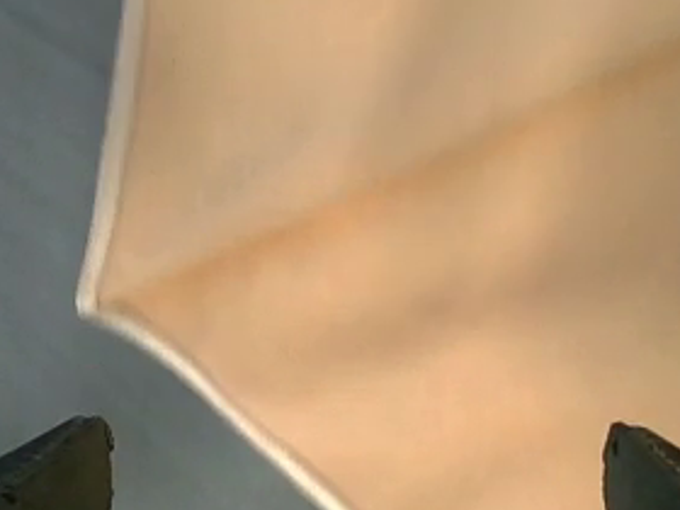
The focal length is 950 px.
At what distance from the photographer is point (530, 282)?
206 mm

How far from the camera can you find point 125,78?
0.30 meters

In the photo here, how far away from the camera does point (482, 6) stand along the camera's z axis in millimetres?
200

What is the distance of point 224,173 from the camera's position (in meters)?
0.28

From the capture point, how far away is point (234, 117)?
0.27 meters

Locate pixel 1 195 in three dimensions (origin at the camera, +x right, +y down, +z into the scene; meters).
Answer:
(-0.137, -0.024, 0.393)

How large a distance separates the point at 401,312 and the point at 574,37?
8.2 cm

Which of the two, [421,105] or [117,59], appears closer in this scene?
[421,105]

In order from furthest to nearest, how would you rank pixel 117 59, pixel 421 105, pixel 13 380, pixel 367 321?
pixel 13 380 → pixel 117 59 → pixel 367 321 → pixel 421 105

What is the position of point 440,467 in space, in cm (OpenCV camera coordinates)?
(2.6, 5.5, 24.0)

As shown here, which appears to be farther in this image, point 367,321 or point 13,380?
point 13,380

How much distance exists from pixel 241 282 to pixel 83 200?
3.56 inches

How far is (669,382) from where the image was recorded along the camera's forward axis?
0.19 m

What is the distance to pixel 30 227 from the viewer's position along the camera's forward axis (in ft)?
1.25

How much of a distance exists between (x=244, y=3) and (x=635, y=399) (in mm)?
142

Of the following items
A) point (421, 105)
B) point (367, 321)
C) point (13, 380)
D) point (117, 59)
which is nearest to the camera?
point (421, 105)

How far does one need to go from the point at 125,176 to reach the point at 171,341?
0.06 m

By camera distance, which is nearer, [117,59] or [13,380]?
[117,59]

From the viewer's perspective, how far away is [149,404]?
13.56 inches

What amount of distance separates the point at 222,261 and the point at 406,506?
9.2 cm

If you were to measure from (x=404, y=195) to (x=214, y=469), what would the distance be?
0.14 meters

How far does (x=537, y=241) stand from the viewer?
0.20 m

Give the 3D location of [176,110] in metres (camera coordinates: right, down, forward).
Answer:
(-0.049, -0.043, 0.289)
